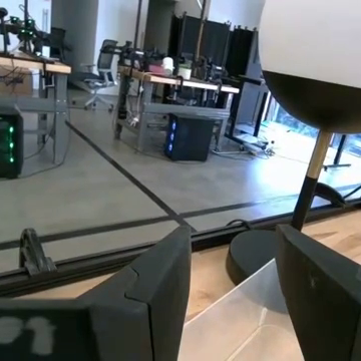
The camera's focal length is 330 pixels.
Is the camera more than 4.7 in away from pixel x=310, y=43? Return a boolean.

True

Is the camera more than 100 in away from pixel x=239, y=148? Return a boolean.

True

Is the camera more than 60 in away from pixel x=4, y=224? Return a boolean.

True

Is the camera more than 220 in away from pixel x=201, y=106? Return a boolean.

False

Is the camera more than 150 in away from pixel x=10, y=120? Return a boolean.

False

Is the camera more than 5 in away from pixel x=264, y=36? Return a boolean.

True

